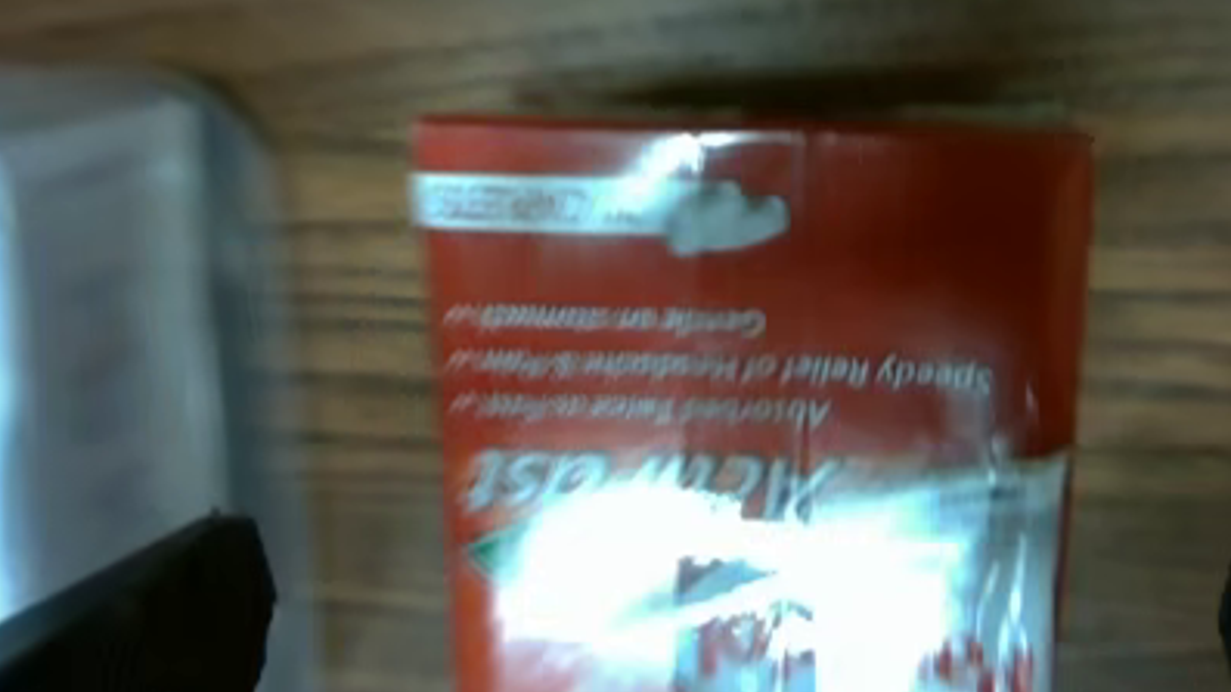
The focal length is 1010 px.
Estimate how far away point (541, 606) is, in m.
0.097
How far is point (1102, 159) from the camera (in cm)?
12.5
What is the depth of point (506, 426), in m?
0.094
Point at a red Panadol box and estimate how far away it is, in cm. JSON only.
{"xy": [758, 305], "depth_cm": 9.0}
